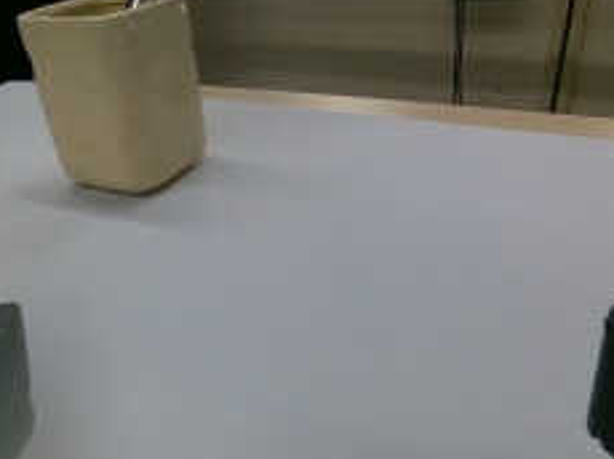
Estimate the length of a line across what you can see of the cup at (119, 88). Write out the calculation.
Physical span ≈ 9.7 cm
Edges: (46, 111), (197, 65)
Apparent span = sqrt((197 - 46)^2 + (111 - 65)^2) = 158 px
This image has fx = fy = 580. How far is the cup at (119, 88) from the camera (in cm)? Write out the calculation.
Distance from the camera = focal length * physical span / apparent span = 580 * 9.7 / 158 = 35.6 cm
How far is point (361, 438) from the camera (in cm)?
19.5
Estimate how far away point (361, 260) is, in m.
0.285
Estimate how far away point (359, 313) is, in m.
0.250
